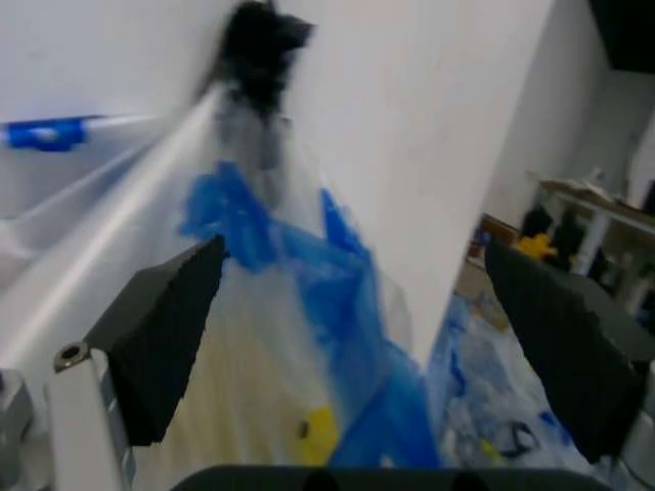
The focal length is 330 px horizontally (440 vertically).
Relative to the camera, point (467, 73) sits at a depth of 47 centimetres.
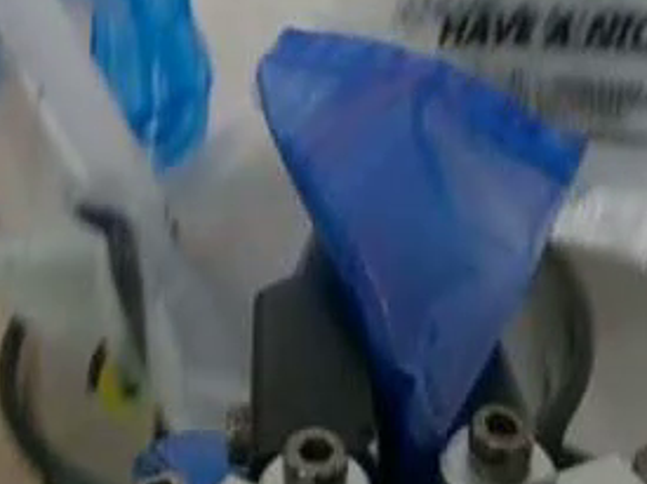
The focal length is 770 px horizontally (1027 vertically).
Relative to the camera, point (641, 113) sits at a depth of 45 centimetres.
